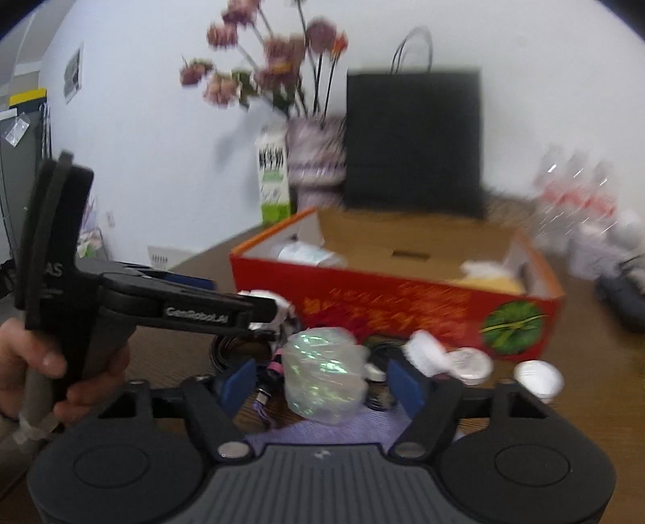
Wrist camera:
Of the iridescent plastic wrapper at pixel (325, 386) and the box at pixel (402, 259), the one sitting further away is the box.
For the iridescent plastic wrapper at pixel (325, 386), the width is 5.0 cm.
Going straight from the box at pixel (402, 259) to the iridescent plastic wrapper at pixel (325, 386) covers 31.7 cm.
